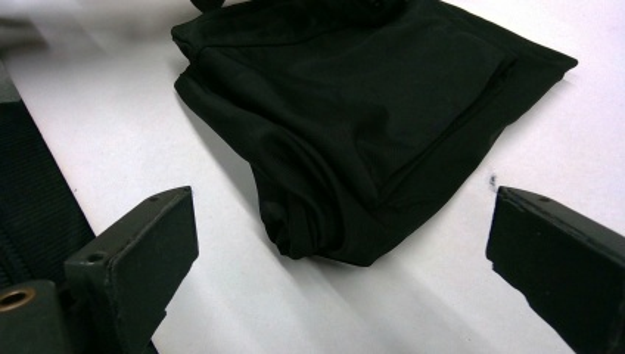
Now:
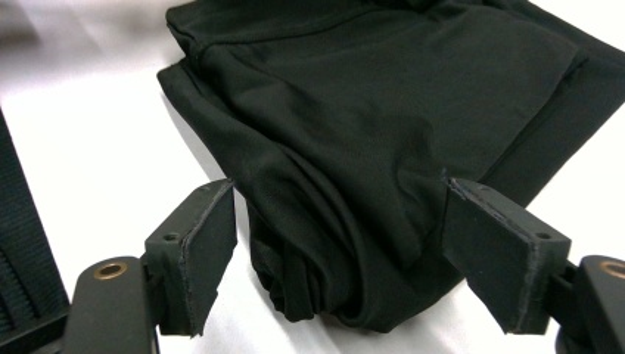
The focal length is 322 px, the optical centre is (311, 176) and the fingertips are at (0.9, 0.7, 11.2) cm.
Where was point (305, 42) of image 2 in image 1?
[284, 49]
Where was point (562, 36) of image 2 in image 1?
[492, 44]
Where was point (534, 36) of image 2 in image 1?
[470, 44]
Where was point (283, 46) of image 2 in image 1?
[266, 51]
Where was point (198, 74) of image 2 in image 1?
[200, 75]
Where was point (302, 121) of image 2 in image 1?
[287, 103]
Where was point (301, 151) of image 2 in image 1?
[289, 125]
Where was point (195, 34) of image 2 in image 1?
[191, 40]
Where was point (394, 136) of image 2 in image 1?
[357, 119]
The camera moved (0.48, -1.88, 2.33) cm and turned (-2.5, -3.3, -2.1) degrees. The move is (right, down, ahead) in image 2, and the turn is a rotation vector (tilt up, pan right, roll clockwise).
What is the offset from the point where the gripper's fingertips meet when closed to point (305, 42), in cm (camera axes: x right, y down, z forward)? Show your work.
In image 1: (284, 49)
Lens distortion: small, but the parallax is too slight for a reliable depth
Depth by eye ≈ 17.3 cm
Right of the camera = (x − centre x) × depth / focal length = (305 − 311) × 17.3 / 322 = -0.3 cm
Down from the camera = (y − centre y) × depth / focal length = (42 − 176) × 17.3 / 322 = -7.2 cm
From the fingertips = (right, down, depth) − fingertips = (-0.3, -7.2, 17.3) − (0.9, 0.7, 11.2) = (-1.2, -7.9, 6.1) cm
Is that point where the fingertips would close? no
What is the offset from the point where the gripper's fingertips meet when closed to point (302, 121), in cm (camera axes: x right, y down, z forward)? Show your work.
In image 1: (287, 103)
Lens distortion: small
Corrected for the turn = (287, 103) rotated by (2.5, 3.3, 2.1) degrees = (308, 88)
Disparity in y = 88 − 121 = -33 px
Pixels from centre = 88 − 176 = -88 px
Depth = (focal length × move down − pixels from centre × move ahead) / disparity = (322 × (-1.88) − (-88) × 2.33) / (-33) = (-605.36 − (-205.04)) / (-33) = -400.32 / (-33) = 12.1 cm
Right of the camera = (x − centre x) × depth / focal length = (302 − 311) × 12.1 / 322 = -0.3 cm
Down from the camera = (y − centre y) × depth / focal length = (121 − 176) × 12.1 / 322 = -2.1 cm
From the fingertips = (right, down, depth) − fingertips = (-0.3, -2.1, 12.1) − (0.9, 0.7, 11.2) = (-1.2, -2.8, 0.9) cm
Is that point where the fingertips would close? no
